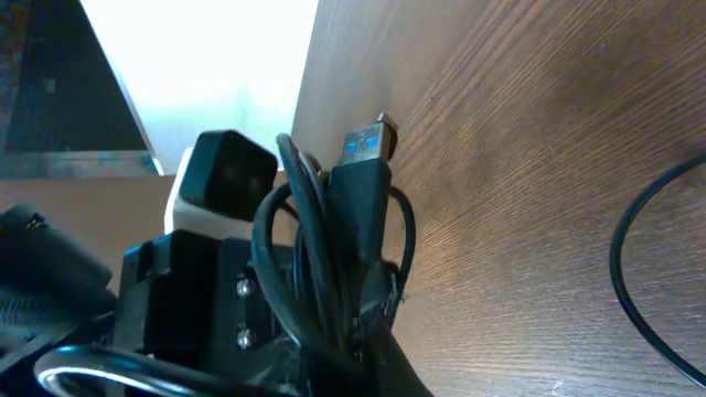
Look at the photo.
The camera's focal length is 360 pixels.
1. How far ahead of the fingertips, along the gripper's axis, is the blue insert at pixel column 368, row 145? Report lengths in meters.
0.041 meters more.
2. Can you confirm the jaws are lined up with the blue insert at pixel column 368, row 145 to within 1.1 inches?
No.
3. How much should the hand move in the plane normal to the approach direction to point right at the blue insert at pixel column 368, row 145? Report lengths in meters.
Go 0.006 meters to the right and 0.038 meters up.
